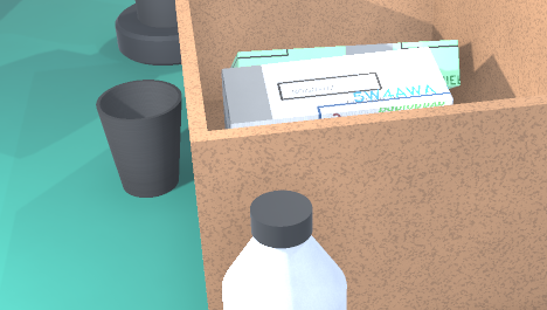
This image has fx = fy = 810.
Guess how far point x=367, y=167 is from the lens. -> 45.4 cm
What is the depth value of point x=189, y=254? -> 61.9 cm
Estimate depth: point x=410, y=279. -> 50.2 cm
Which would the camera see as farther away: point x=535, y=231 or the cup near x=144, y=138? -> The cup near x=144, y=138
I'm trying to tell which is farther from the camera, point x=232, y=9 or point x=207, y=243. -> Point x=232, y=9
